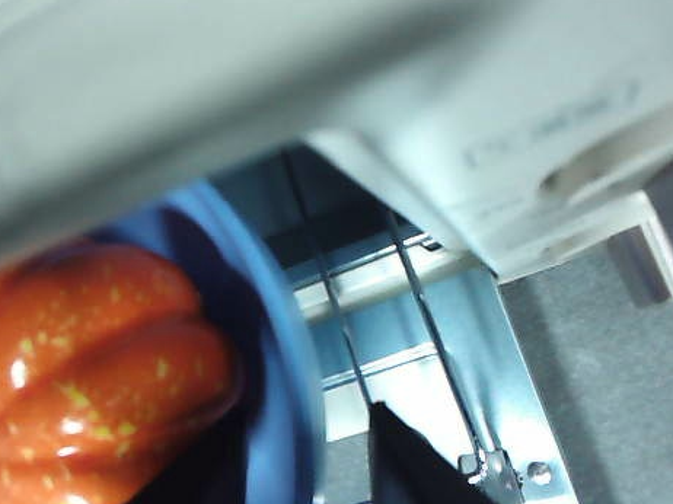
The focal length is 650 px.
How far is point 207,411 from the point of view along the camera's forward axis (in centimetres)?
11.4

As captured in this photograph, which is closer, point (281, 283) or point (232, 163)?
point (232, 163)

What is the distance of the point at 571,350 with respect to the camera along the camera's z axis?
0.220 m

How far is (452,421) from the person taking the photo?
0.189 metres

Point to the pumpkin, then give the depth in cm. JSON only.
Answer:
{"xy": [32, 410], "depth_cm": 10.7}

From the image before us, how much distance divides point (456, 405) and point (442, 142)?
0.136 m

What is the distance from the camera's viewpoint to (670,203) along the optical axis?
99 millimetres

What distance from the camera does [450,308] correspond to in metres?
0.193

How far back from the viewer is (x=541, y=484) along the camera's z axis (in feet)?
0.589

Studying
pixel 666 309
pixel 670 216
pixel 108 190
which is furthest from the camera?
pixel 666 309

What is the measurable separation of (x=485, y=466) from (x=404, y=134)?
0.472 feet

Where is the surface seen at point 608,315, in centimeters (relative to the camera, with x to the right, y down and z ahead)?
(8.8, 2.1, 21.8)

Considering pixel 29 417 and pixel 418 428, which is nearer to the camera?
pixel 29 417

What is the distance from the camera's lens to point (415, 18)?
0.047 metres

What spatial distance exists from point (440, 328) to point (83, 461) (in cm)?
11.4

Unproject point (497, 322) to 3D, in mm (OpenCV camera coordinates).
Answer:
(46, 20, 189)

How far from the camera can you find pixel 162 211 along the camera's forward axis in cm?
12.3

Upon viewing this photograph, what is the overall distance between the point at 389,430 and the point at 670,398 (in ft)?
0.460
